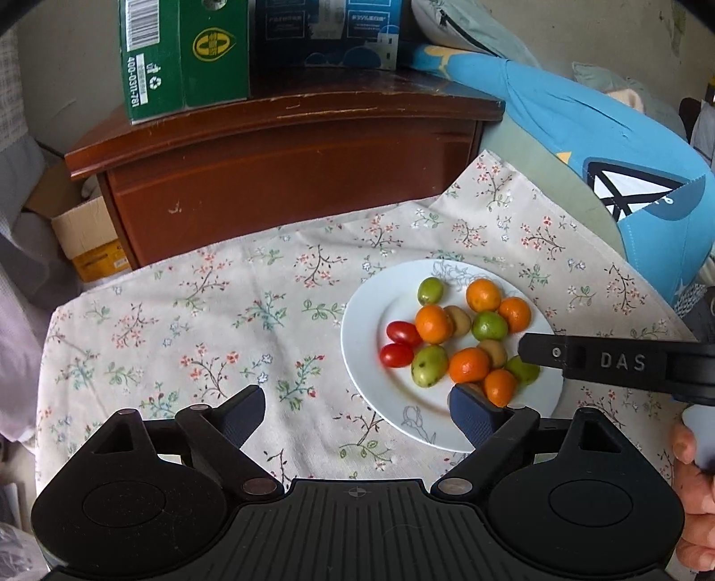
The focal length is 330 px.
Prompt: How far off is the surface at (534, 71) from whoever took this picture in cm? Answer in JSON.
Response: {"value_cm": 28.8}

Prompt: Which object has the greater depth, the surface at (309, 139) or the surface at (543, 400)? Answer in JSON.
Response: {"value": "surface at (309, 139)"}

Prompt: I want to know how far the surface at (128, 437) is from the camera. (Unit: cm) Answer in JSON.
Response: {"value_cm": 7.5}

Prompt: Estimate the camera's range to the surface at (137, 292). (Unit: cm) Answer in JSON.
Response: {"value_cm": 30.3}

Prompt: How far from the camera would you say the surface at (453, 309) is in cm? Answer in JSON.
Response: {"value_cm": 28.1}

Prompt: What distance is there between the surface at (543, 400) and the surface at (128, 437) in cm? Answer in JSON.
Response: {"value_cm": 27.8}

